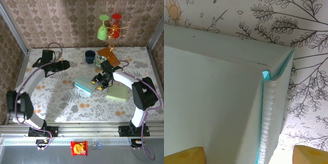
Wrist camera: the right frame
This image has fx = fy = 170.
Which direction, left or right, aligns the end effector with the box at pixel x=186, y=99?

left

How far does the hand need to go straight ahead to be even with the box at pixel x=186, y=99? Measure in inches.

0.6 inches

